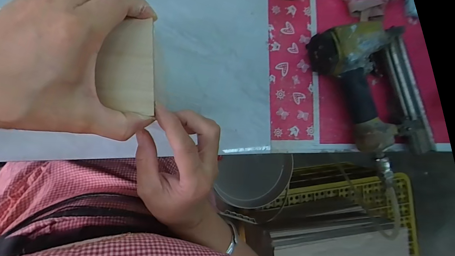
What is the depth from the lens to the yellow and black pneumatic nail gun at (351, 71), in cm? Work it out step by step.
Edge pixels: (350, 23), (383, 151)
Actual size parallel to the image plane ≈ 20.7 cm
Apparent size = √((383 - 350)² + (151 - 23)²) = 132 px
Focal length ≈ 230 px
Depth = focal length × actual size / apparent size = 230 × 20.7 / 132 = 36.1 cm
